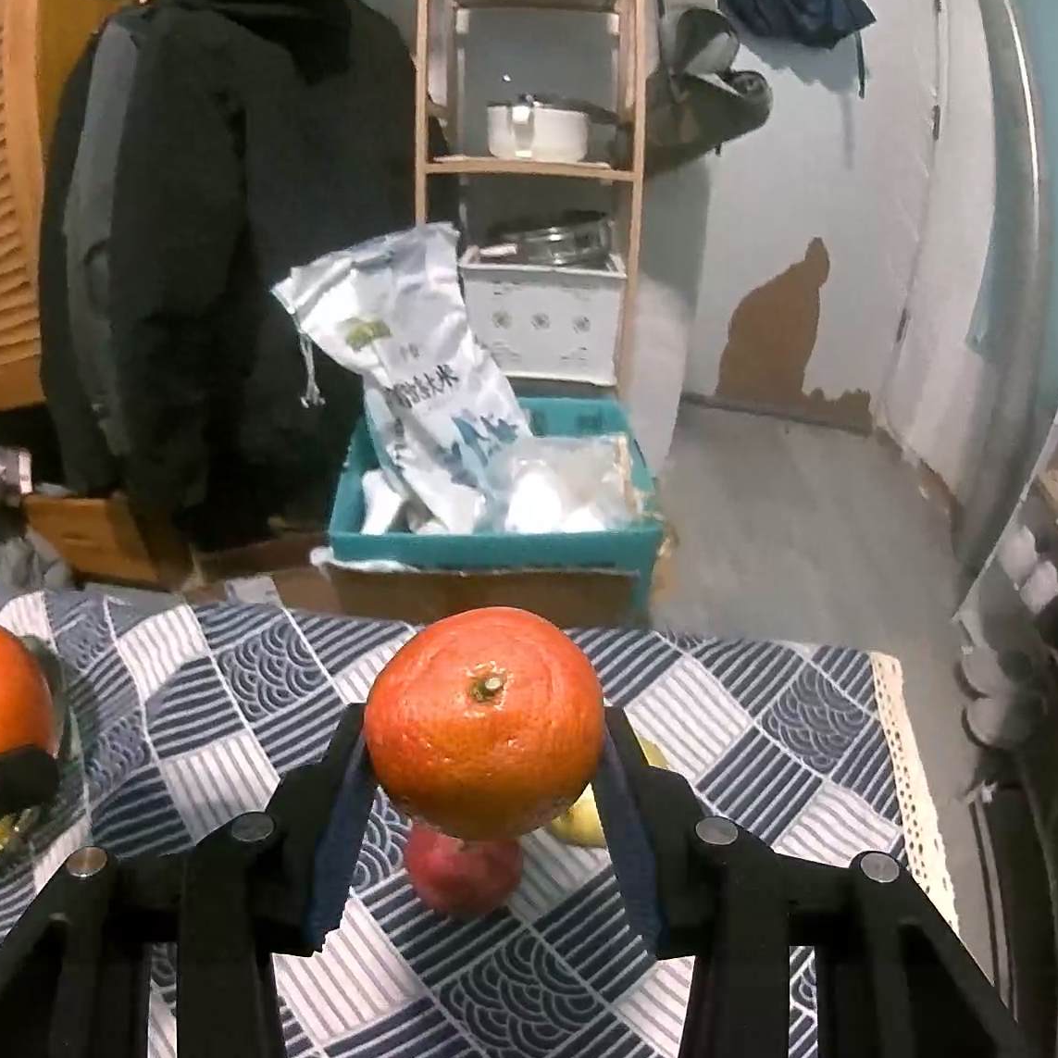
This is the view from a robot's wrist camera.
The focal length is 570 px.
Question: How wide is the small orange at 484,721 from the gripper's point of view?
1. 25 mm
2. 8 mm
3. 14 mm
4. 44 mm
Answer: 4

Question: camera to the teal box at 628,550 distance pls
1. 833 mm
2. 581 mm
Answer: 2

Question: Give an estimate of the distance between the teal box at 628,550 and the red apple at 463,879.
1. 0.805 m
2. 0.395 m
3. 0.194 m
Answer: 2

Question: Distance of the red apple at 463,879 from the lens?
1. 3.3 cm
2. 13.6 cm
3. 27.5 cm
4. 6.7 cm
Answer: 3

